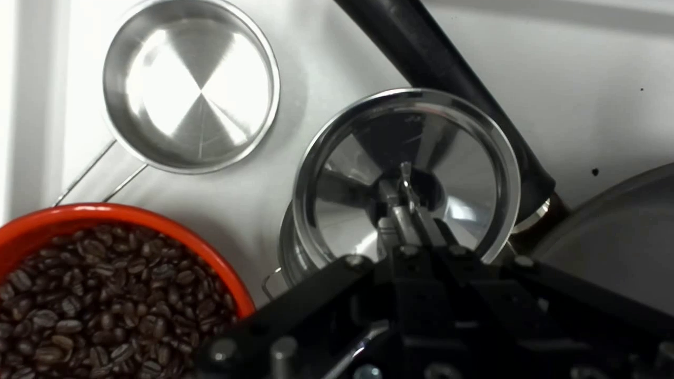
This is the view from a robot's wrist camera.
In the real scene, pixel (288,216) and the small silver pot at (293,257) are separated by 0.022 m, point to point.
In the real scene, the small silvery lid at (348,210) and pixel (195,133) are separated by 0.117 m, point to point.
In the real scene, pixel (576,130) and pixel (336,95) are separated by 0.159 m, point to point.
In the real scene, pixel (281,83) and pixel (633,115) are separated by 0.231 m, point to point.
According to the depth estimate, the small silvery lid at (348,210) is 0.183 m from the camera.
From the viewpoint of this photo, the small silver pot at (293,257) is 0.212 m away.
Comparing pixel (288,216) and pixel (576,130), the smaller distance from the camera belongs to pixel (288,216).
